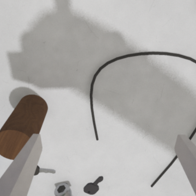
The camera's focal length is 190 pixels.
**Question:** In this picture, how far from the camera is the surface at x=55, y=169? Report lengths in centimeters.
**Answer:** approx. 28.9 cm

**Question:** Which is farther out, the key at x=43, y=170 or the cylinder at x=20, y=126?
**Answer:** the key

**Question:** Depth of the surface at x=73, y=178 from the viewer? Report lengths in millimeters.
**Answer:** approx. 300 mm

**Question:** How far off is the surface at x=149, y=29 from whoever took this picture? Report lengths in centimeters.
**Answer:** approx. 20.4 cm

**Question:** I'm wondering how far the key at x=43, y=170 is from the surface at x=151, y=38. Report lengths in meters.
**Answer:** approx. 0.241 m

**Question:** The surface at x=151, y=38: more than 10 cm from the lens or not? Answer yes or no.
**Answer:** yes

